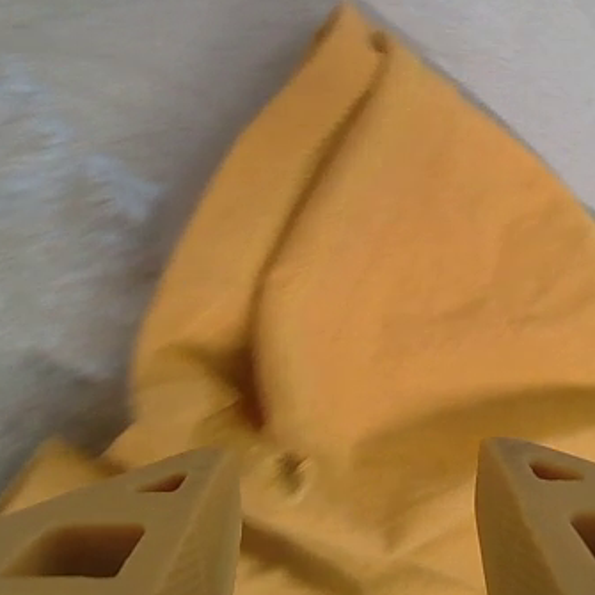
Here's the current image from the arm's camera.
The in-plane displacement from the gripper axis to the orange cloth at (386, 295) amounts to 1 cm right and 3 cm down.
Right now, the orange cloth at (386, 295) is 10 cm from the gripper tips.
